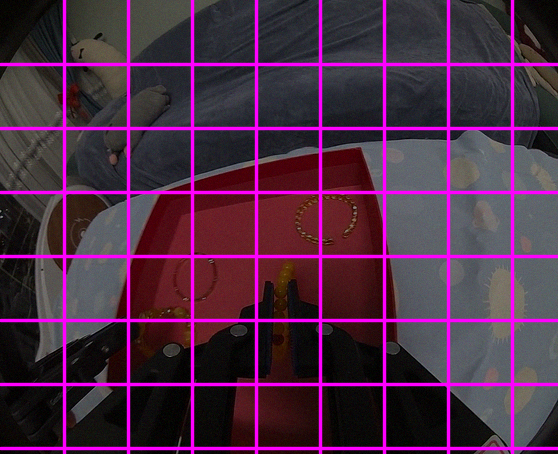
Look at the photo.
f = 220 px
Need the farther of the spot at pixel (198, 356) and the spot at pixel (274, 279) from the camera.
The spot at pixel (274, 279)
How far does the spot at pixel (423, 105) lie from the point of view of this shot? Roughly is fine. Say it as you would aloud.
Forty-seven centimetres
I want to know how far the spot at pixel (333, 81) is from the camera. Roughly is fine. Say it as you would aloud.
Fifty-one centimetres
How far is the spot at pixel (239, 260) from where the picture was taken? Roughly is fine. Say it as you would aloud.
Twenty-one centimetres
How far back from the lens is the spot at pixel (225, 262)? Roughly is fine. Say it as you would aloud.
Twenty-two centimetres
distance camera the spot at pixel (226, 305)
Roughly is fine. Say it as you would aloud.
Nineteen centimetres
